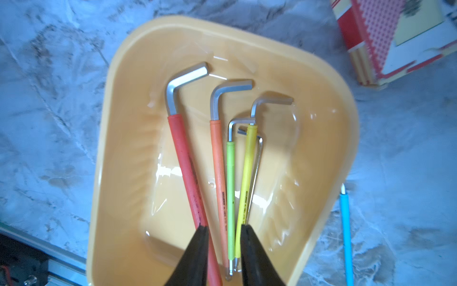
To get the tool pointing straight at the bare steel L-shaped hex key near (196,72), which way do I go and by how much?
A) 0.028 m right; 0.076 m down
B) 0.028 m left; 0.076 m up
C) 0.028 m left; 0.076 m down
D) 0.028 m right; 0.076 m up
B
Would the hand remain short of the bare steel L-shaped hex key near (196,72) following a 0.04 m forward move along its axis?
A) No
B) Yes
B
